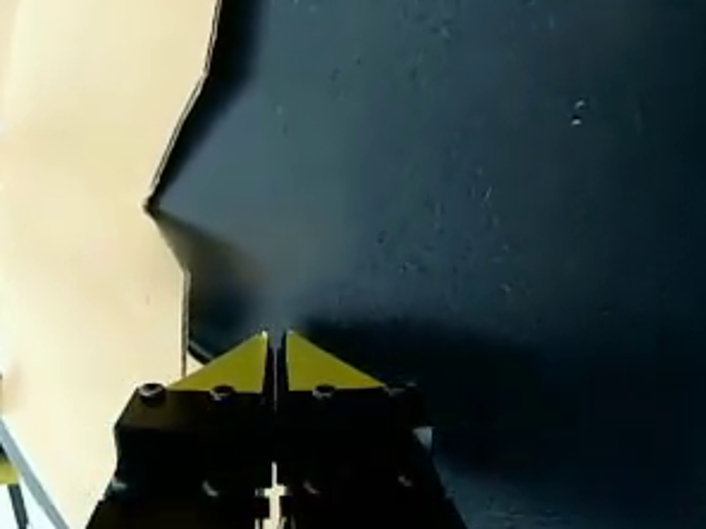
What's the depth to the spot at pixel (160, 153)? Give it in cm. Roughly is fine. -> 14 cm.
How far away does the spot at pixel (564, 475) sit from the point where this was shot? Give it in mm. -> 86 mm.
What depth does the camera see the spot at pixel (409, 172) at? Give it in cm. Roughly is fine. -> 10 cm.
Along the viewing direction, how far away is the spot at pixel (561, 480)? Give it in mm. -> 86 mm.
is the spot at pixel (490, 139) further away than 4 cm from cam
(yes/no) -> Yes.
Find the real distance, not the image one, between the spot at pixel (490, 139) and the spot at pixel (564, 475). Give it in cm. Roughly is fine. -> 7 cm.
